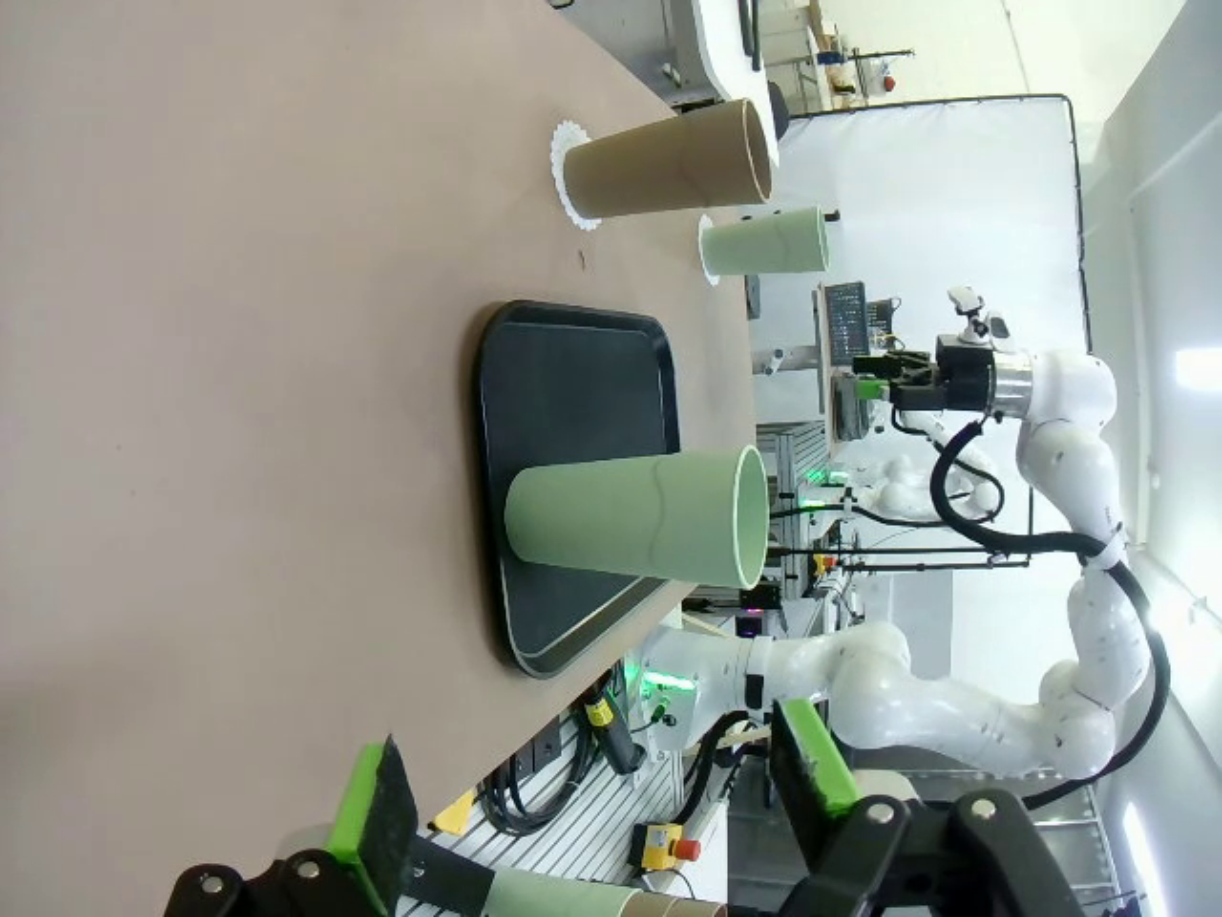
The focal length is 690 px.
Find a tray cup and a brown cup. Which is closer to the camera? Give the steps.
Tray cup: pixel (640, 518), depth ≈ 40.3 cm
Brown cup: pixel (678, 161), depth ≈ 48.8 cm
Comparison: 40.3 < 48.8
Answer: tray cup
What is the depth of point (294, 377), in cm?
29.7
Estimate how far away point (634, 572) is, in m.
0.424
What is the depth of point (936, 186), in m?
2.532
